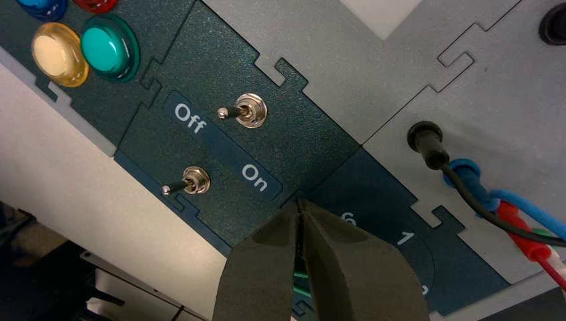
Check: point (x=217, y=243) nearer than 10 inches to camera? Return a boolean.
true
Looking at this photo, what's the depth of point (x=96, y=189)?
12 inches
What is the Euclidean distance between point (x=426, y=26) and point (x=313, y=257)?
4 inches
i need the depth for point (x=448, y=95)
4 inches
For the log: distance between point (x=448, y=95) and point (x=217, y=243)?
6 inches
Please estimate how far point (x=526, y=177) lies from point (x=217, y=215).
6 inches
